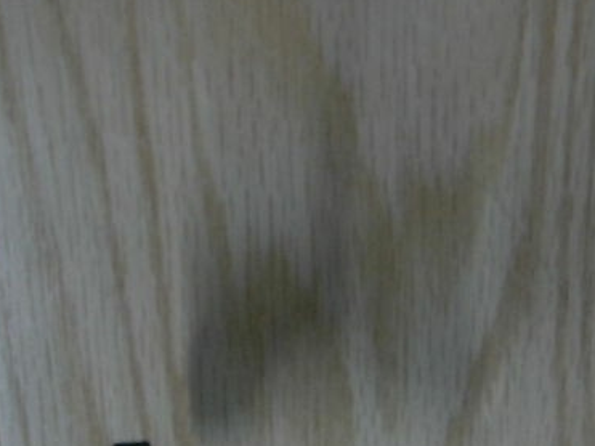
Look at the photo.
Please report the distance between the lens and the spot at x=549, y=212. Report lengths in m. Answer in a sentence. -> Along the camera's viewing axis, the spot at x=549, y=212 is 0.177 meters out.
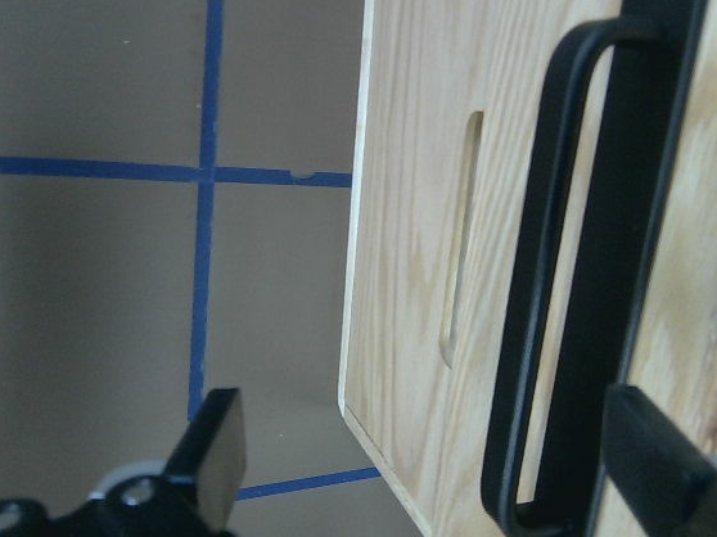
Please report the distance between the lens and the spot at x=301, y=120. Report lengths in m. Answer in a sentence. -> Along the camera's viewing axis, the spot at x=301, y=120 is 0.377 meters out.
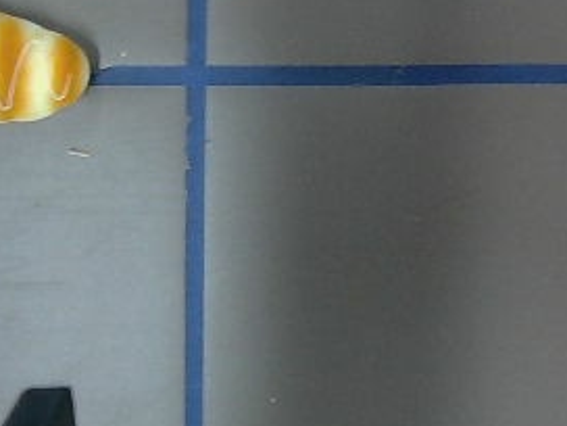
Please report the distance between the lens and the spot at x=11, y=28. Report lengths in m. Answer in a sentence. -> Along the camera's viewing axis, the spot at x=11, y=28 is 0.431 meters out.
